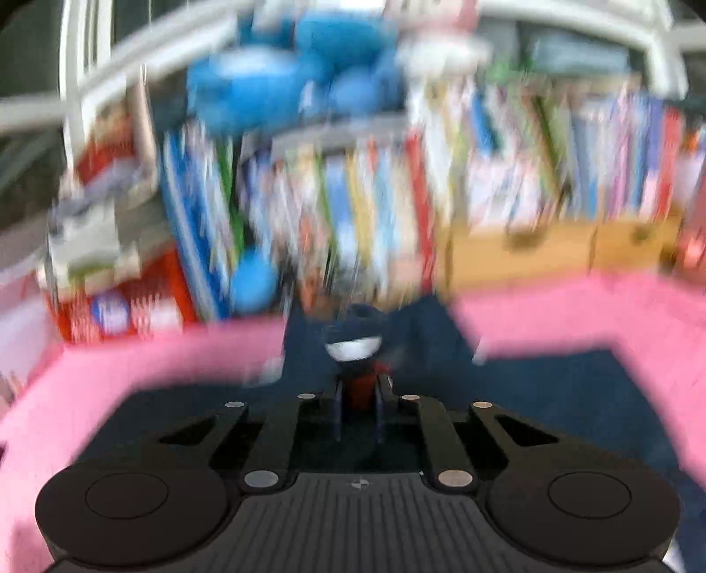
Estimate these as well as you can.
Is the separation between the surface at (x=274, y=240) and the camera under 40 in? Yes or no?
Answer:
Yes
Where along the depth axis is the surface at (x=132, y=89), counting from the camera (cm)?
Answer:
31.0 cm
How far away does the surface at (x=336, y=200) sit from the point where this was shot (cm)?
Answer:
43.2 cm
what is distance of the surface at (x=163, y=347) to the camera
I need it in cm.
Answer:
41.3 cm
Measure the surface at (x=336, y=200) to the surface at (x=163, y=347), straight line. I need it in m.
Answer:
0.323 m
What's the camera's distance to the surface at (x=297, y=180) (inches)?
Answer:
16.2 in
